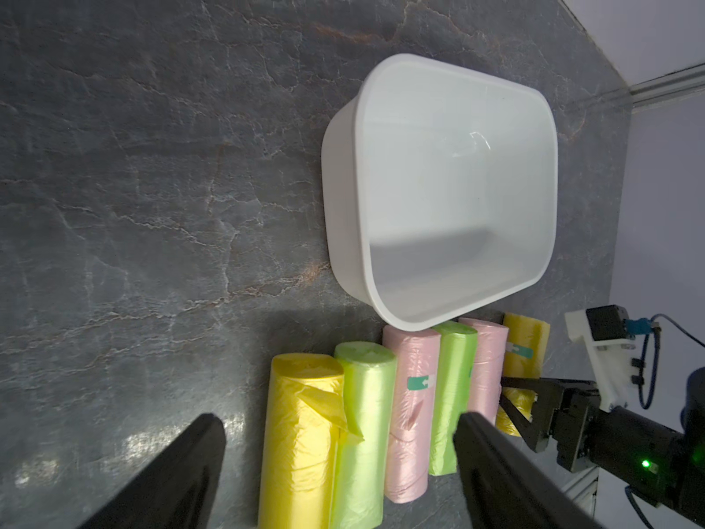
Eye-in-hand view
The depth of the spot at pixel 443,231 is 309 mm.
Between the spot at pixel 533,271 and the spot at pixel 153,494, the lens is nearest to the spot at pixel 153,494.
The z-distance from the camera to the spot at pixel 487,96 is 252 mm.
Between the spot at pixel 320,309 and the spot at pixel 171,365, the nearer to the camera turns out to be the spot at pixel 171,365.
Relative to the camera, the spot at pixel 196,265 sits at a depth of 180 mm.
